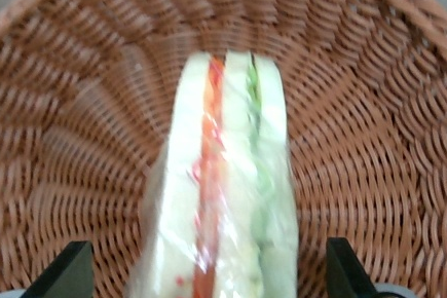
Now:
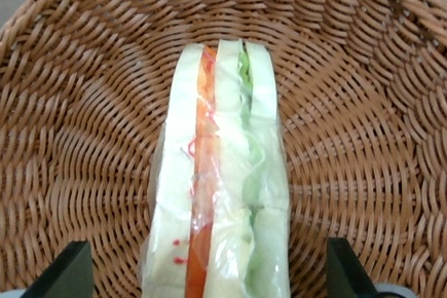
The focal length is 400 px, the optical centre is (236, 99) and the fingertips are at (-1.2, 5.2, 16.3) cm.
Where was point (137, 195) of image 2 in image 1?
[126, 207]
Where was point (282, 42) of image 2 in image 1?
[290, 58]
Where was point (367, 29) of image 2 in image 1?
[381, 54]
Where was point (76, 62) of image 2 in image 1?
[72, 60]
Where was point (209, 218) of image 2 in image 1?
[214, 253]
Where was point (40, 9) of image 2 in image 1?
[39, 2]
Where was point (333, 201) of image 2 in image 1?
[332, 229]
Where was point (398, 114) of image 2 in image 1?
[404, 143]
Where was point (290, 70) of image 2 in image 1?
[297, 88]
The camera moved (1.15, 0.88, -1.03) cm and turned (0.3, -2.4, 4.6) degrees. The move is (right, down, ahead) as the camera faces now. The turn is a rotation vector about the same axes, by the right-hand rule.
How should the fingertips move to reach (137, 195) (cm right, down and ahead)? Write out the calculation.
In image 1: (126, 207)
Lens distortion: small
With the camera's turn undone = (126, 207) rotated by (-0.3, 2.4, -4.6) degrees = (153, 216)
Parallax in y = 216 - 195 = 21 px
Pixels from centre = 216 - 99 = 117 px
Depth = (focal length * move down - pixels from centre * move ahead) / parallax = (400 * 0.88 - 117 * (-1.03)) / 21 = (352 - (-120.51)) / 21 = 472.51 / 21 = 22.5 cm
Right of the camera = (x - centre x) * depth / focal length = (137 - 236) * 22.5 / 400 = -5.6 cm
Down from the camera = (y - centre y) * depth / focal length = (195 - 99) * 22.5 / 400 = 5.4 cm
From the fingertips = (right, down, depth) - fingertips = (-5.6, 5.4, 22.5) - (-1.2, 5.2, 16.3) = (-4.4, 0.2, 6.2) cm
Between the fingers? no
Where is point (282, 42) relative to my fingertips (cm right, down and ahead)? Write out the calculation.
In image 1: (290, 58)
Lens distortion: small
With the camera's turn undone = (290, 58) rotated by (-0.3, 2.4, -4.6) degrees = (304, 55)
Parallax in x = 304 - 282 = 22 px
Pixels from centre = 304 - 236 = 68 px
Depth = (focal length * move right - pixels from centre * move ahead) / parallax = (400 * 1.15 - 68 * (-1.03)) / 22 = (460 - (-70.04)) / 22 = 530.04 / 22 = 24.1 cm
Right of the camera = (x - centre x) * depth / focal length = (282 - 236) * 24.1 / 400 = 2.8 cm
Down from the camera = (y - centre y) * depth / focal length = (42 - 99) * 24.1 / 400 = -3.4 cm
From the fingertips = (right, down, depth) - fingertips = (2.8, -3.4, 24.1) - (-1.2, 5.2, 16.3) = (4.0, -8.6, 7.8) cm
Between the fingers? no
